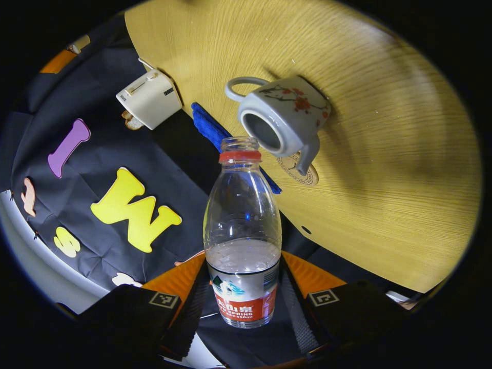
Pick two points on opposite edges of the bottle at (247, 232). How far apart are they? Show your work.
True size: about 4.9 cm
Endpoints: (203, 232), (281, 232)
Size in the image = 281 - 203 = 78 px
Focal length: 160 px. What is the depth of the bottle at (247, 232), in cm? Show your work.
Distance from the camera = focal length * true size / size in the image = 160 * 4.9 / 78 = 10.1 cm
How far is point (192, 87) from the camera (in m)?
0.370
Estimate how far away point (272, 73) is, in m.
0.159
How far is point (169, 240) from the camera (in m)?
0.629
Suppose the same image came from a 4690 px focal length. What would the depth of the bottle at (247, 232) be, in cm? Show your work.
Distance from the camera = focal length * true size / size in the image = 4690 * 4.9 / 78 = 294.6 cm
